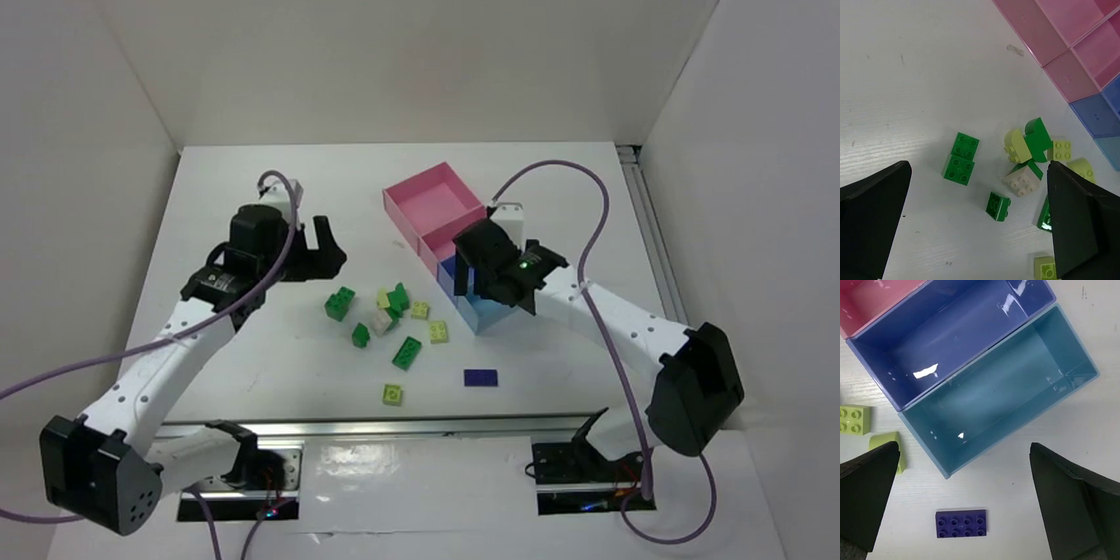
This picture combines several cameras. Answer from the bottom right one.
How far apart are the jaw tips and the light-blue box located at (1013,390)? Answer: About 14.1 centimetres.
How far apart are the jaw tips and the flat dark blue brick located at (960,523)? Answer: About 18.3 centimetres.
